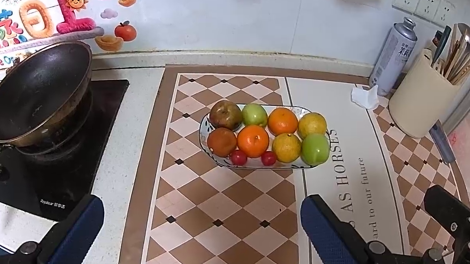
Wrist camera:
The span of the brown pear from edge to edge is 6.7 centimetres.
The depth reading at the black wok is 53.4 centimetres.
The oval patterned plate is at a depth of 51.1 centimetres.
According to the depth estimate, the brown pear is 46.5 centimetres from the camera.
